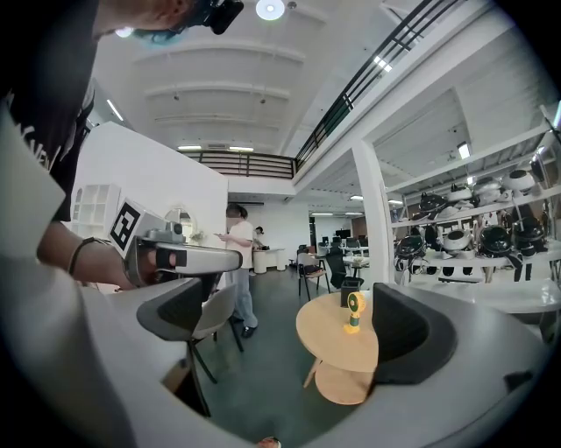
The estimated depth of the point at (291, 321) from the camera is 58.1 inches.
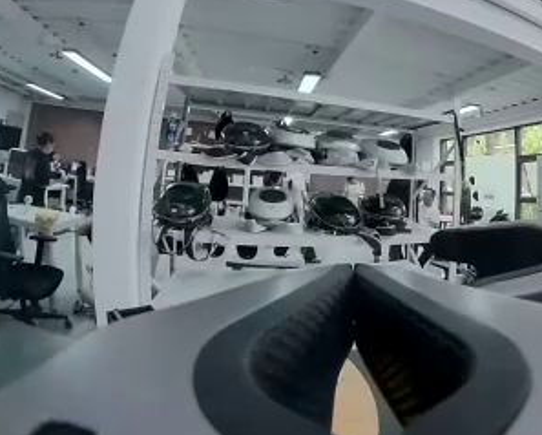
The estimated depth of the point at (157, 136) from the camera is 59.4 inches.
